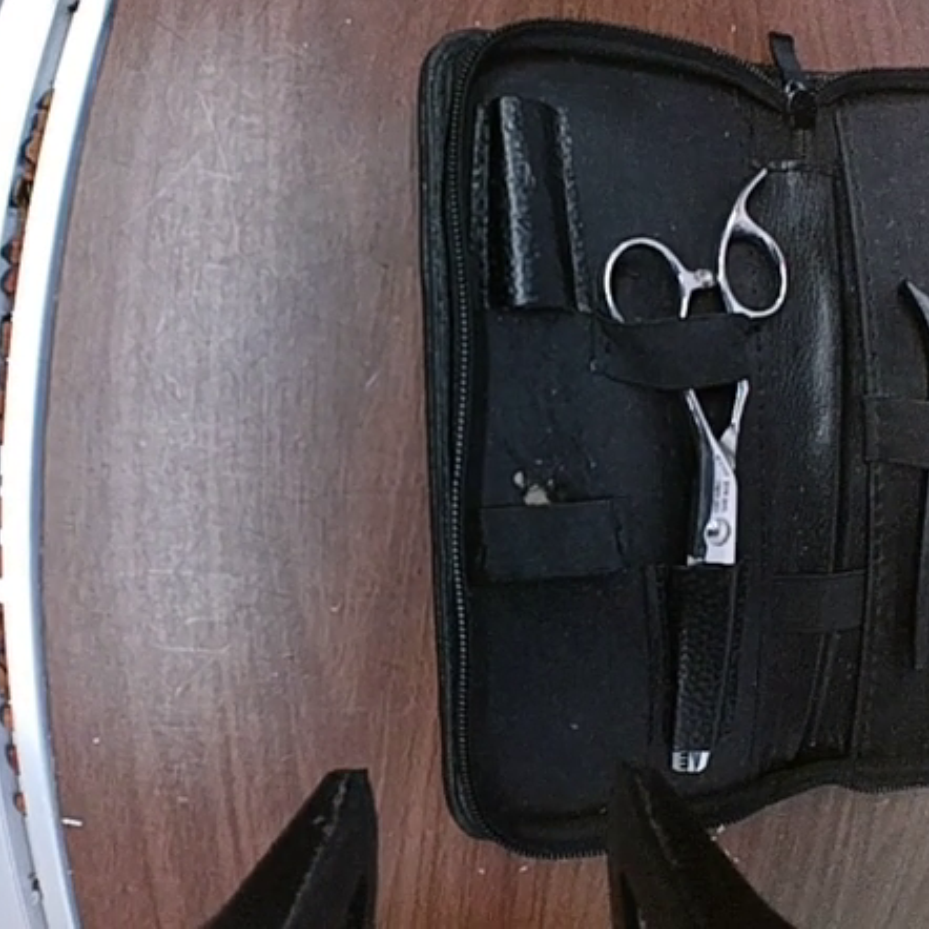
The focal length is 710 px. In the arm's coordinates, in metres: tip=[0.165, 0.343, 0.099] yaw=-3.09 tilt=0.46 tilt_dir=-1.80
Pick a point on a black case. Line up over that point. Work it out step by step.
Black case: at (906, 173)
Spot straight below the gripper: (448, 653)
Offset right in the picture: about 0.136 m
Offset up in the picture: about 0.127 m
Picture right, in the arm's axes = (cos(yaw), sin(yaw)) = (cos(-3.09), sin(-3.09)) = (-0.999, -0.052)
Picture up, in the arm's axes = (-sin(yaw), cos(yaw)) = (0.052, -0.999)
Move = offset right * picture right + offset up * picture up = 0.136 * (-0.999, -0.052) + 0.127 * (0.052, -0.999) = (-0.129, -0.134) m
Goal = tip + move = (0.165, 0.343) + (-0.129, -0.134) = (0.036, 0.209) m
Distance to move = sqrt((-0.129)^2 + (-0.134)^2) = 0.186 m
Already lined up (within 0.02 m)? 0.186 >= 0.02, so no
